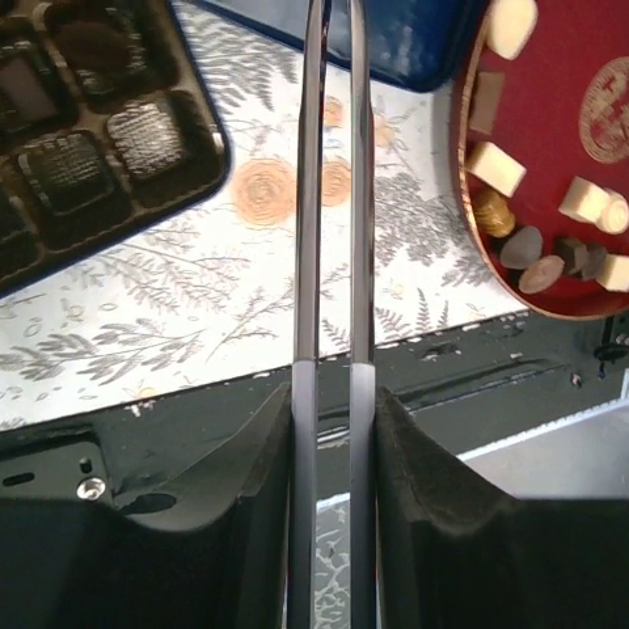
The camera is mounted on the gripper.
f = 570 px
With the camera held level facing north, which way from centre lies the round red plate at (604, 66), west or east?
east
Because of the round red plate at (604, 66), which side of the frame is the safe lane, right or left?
left
